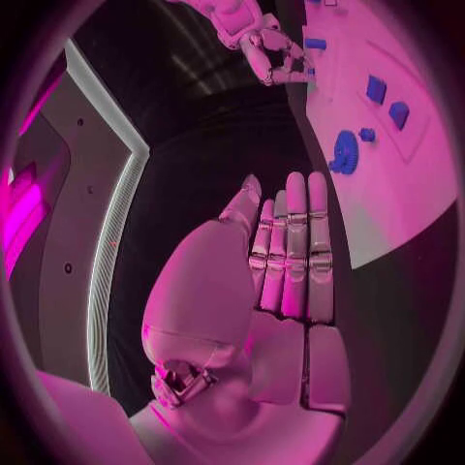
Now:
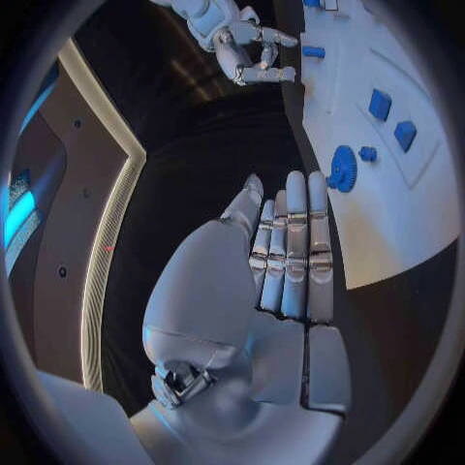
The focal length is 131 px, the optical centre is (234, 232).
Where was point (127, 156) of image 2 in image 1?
[130, 152]
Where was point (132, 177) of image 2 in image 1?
[136, 173]
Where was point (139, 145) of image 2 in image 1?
[143, 141]
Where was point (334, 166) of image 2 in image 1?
[337, 149]
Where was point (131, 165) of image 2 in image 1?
[135, 160]
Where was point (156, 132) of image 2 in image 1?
[159, 127]
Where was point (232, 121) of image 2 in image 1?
[234, 114]
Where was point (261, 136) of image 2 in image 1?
[264, 127]
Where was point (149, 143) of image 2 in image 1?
[152, 139]
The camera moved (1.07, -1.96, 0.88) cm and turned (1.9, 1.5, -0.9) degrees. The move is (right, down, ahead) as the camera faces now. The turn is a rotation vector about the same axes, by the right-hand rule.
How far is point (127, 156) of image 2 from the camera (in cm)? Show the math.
Same point in image 1: (130, 152)
Lens distortion: too large to triangulate
Depth ≈ 112.4 cm
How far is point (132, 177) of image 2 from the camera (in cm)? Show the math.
Same point in image 1: (136, 173)
Lens distortion: too large to triangulate
Depth ≈ 113.3 cm
